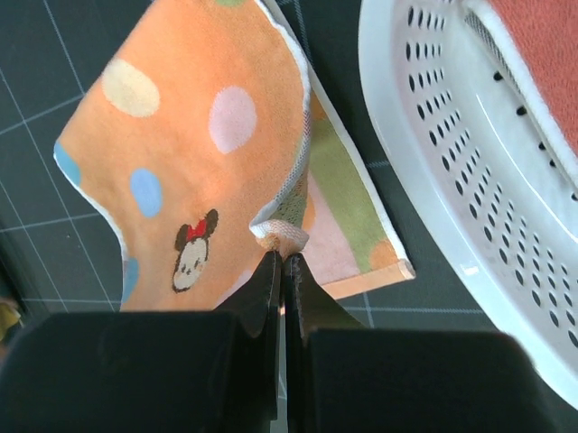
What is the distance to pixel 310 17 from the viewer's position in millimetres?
207

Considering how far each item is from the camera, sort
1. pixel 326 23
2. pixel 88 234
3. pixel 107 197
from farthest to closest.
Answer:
pixel 88 234 > pixel 107 197 > pixel 326 23

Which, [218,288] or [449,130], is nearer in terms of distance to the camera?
[449,130]

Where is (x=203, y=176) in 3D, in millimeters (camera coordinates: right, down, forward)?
(-60, -27, 243)

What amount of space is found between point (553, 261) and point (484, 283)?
0.253 ft

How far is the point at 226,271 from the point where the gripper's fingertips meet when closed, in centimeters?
8.6

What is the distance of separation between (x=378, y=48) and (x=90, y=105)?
0.752 ft

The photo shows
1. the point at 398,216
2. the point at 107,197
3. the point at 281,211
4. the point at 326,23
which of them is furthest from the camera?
the point at 107,197

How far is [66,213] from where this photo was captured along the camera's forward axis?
390 mm

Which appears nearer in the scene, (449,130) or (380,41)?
(380,41)

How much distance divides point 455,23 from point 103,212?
11.37 inches

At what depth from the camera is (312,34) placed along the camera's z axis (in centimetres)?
21.1

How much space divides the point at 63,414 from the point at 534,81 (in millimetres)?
209

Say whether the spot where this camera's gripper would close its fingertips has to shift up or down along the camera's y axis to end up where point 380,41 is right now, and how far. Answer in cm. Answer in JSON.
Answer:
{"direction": "up", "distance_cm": 7.8}

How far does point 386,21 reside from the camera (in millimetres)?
116

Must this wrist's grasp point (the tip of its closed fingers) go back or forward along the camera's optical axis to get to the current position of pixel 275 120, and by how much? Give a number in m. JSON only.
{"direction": "forward", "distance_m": 0.059}

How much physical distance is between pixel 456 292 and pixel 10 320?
595 millimetres

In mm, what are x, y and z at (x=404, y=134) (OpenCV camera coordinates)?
(42, -30, 129)

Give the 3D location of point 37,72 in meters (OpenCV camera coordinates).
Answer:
(-0.235, -0.133, 0.324)

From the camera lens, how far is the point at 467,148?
17.3 centimetres

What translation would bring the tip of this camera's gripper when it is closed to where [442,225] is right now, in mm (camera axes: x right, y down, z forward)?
(61, -14, -15)

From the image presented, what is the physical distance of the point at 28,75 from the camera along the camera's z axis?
330 mm

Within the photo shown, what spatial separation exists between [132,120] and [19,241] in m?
0.335

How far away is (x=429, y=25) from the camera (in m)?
0.153

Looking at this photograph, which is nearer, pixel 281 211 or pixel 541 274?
pixel 281 211

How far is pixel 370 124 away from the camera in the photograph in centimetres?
21.6

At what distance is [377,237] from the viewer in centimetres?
24.0
